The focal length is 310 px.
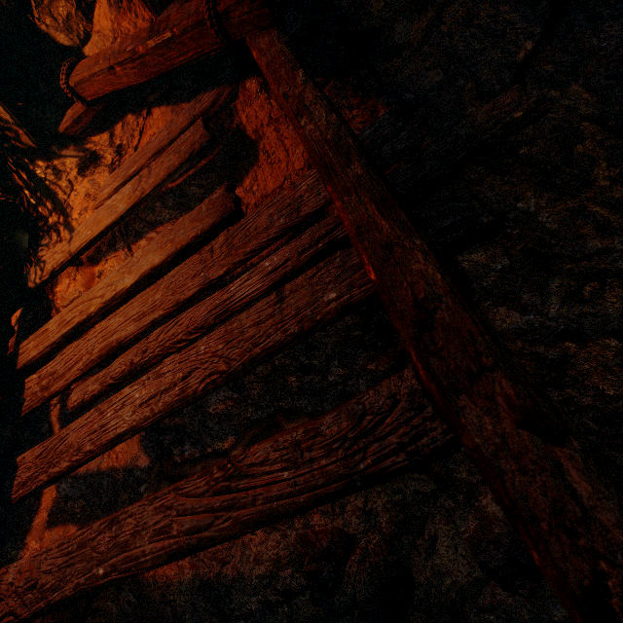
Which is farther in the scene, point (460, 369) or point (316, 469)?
point (316, 469)

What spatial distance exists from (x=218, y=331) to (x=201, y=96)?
1758mm

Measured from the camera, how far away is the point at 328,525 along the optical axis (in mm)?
1397

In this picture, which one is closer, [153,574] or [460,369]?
[460,369]

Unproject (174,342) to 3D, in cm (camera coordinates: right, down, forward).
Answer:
(-66, 15, 150)

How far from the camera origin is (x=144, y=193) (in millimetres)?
2094

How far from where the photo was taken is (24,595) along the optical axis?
139cm

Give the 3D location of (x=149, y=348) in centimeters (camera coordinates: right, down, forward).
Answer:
(-82, 19, 157)

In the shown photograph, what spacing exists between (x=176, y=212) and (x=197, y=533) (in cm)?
196

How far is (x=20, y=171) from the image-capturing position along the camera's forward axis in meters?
2.51

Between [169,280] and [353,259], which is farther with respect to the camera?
[169,280]

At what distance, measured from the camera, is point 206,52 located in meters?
1.69

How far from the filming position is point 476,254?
1.41 m

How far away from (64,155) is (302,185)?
2304 millimetres

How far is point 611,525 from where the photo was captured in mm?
490

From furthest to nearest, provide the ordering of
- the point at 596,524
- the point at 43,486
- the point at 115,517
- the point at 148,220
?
the point at 148,220
the point at 43,486
the point at 115,517
the point at 596,524

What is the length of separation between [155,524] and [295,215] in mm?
1367

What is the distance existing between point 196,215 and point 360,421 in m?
1.39

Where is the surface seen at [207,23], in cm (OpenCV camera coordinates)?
(-50, -139, 150)

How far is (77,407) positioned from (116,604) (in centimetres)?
95

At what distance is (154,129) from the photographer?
2463 millimetres

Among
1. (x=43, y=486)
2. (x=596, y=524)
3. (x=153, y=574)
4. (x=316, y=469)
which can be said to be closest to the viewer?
(x=596, y=524)

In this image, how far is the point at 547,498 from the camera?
525mm
